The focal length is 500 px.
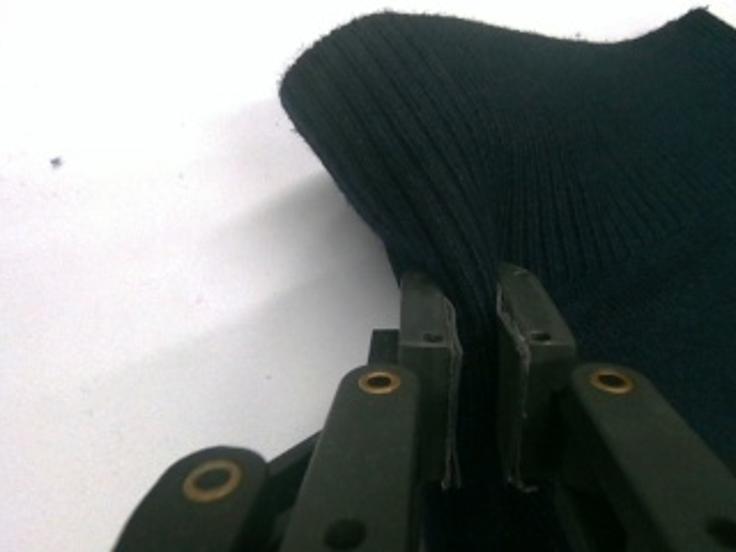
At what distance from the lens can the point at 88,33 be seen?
15.7 centimetres

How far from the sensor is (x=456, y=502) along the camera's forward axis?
0.08 meters

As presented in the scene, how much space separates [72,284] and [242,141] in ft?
0.18

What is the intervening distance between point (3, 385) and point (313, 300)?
0.205 feet

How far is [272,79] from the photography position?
0.16m

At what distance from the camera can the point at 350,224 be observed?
0.13 metres

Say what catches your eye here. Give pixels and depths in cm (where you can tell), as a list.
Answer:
- bare table [97,231]: 12.3 cm
- cloth [663,219]

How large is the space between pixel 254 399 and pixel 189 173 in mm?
64

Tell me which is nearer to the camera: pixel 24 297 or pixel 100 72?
pixel 24 297

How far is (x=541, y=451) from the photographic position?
7.4cm

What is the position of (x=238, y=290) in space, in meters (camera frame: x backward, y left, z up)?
(-0.118, 0.030, -0.003)

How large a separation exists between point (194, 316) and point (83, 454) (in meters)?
0.03

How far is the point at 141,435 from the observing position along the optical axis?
10.0 cm

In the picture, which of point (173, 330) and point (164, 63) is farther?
point (164, 63)

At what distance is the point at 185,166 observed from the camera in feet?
0.44

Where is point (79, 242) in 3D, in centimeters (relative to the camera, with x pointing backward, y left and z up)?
(-12.1, 6.6, 0.8)

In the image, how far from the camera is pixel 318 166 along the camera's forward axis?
14.0 centimetres
